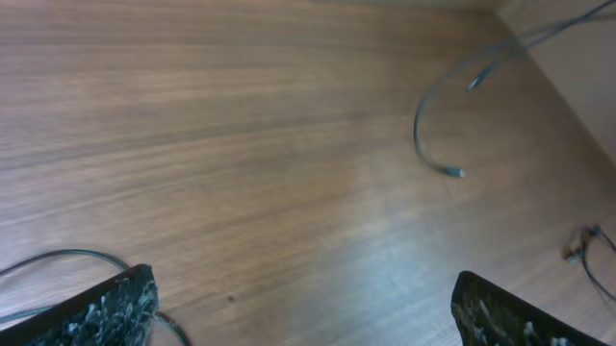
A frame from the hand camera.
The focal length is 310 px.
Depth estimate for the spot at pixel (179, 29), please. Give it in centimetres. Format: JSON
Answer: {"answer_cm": 38.9}
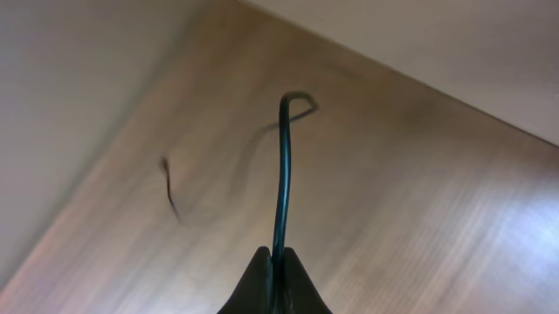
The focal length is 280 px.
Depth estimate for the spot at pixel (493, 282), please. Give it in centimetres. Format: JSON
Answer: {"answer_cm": 38.6}
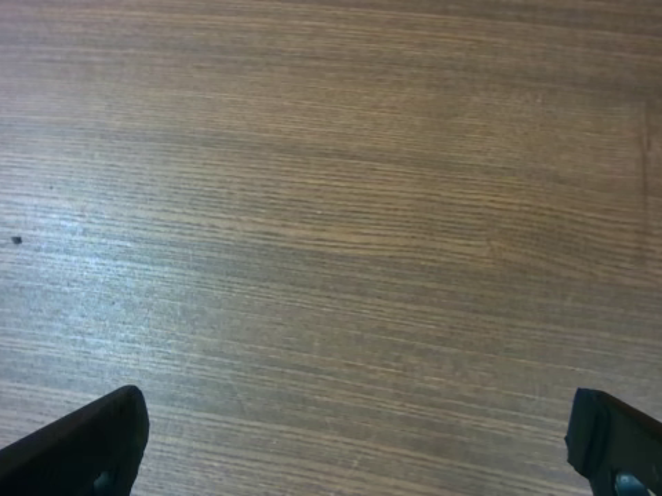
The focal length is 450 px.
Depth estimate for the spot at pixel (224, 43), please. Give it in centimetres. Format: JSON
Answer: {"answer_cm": 27.0}
